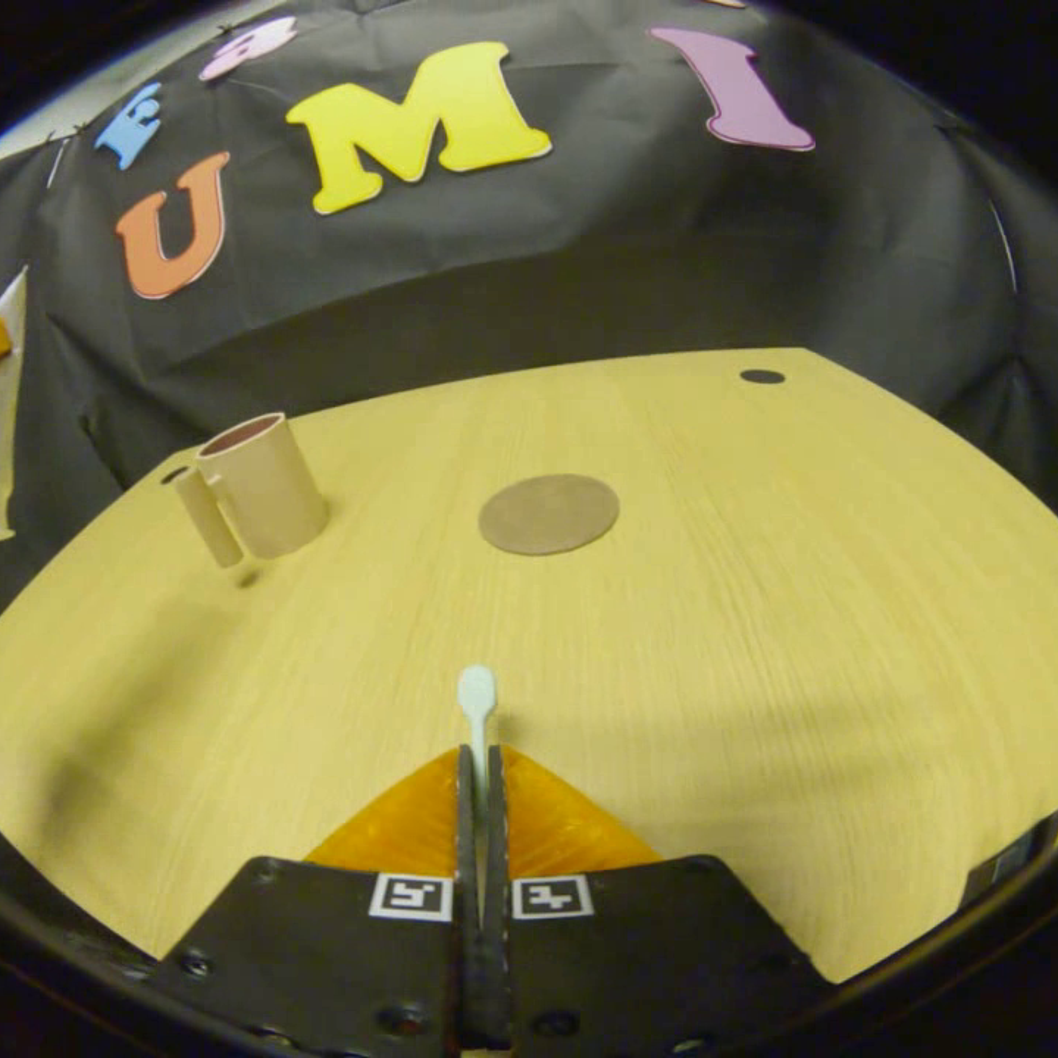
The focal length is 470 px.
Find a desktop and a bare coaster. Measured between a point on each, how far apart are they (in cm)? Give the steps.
Desktop: at (750, 617), depth ≈ 21.2 cm
Bare coaster: at (550, 513), depth ≈ 32.5 cm
Offset in the image plane ≈ 11.3 cm
Depth offset = 32.5 − 21.2 = 11.3 cm
Total distance = √(offset in the image plane² + depth offset²) = √(11.3² + 11.3²) = 16.0 cm
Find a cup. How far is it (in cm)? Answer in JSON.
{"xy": [262, 481], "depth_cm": 31.0}
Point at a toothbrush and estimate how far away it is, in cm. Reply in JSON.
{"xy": [476, 694], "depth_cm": 14.5}
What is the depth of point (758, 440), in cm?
35.6
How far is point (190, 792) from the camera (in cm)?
17.7
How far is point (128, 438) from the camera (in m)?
0.816
